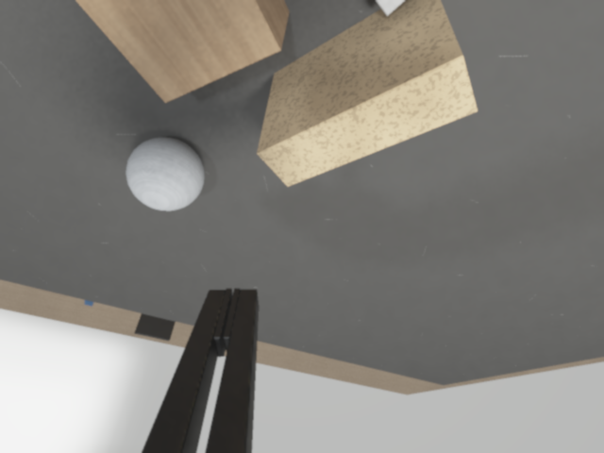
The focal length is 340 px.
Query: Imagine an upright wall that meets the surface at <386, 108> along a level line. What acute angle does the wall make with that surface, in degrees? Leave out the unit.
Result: 90
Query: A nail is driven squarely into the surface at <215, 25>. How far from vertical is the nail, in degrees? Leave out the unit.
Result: 0
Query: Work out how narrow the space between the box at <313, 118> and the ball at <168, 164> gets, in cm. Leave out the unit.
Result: 10.5
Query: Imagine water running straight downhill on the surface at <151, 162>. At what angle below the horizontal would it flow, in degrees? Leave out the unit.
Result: 63
